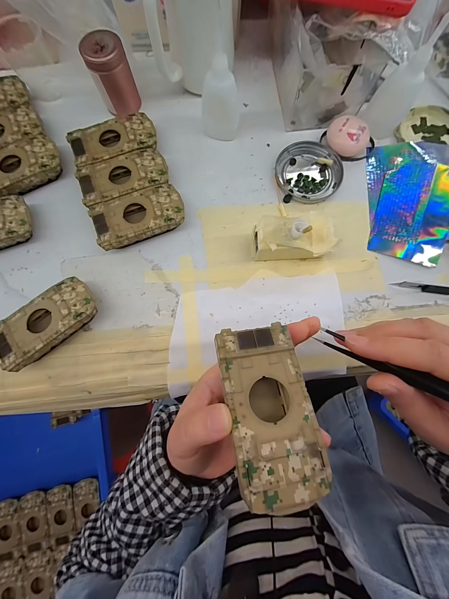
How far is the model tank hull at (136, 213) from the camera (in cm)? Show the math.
Endpoints: (95, 231), (183, 202)
Actual size: about 10.3 cm
Apparent size = sqrt((183 - 95)^2 + (231 - 202)^2) = 93 px
Focal length: about 240 px
Depth = focal length * actual size / apparent size = 240 * 10.3 / 93 = 26.6 cm
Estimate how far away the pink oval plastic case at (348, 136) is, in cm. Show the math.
Endpoints: (325, 136), (370, 136)
Actual size: about 5.4 cm
Apparent size = 370 - 325 = 45 px
Depth = focal length * actual size / apparent size = 240 * 5.4 / 45 = 28.8 cm
